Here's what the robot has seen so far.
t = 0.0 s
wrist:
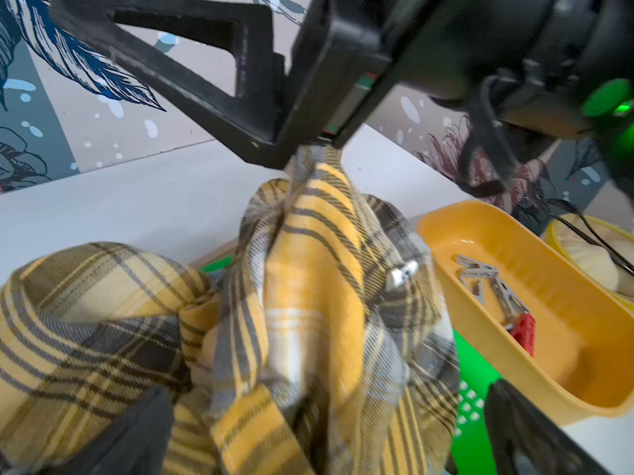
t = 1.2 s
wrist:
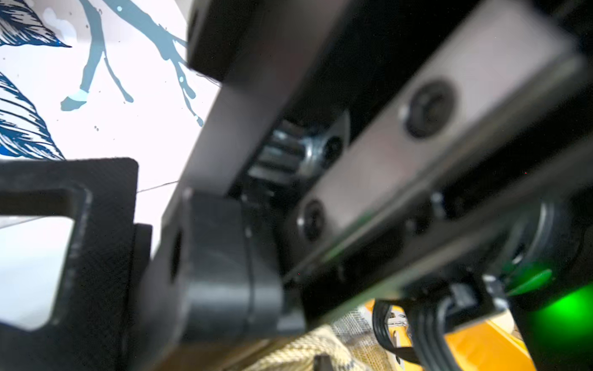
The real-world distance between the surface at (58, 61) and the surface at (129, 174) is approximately 443 mm.
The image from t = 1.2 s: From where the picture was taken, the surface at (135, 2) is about 448 mm away.
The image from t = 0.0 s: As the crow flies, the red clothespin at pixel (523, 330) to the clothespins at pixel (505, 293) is 56 mm.
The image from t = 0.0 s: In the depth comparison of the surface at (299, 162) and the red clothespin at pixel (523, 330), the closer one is the surface at (299, 162).
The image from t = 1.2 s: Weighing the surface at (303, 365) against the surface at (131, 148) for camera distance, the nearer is the surface at (303, 365).
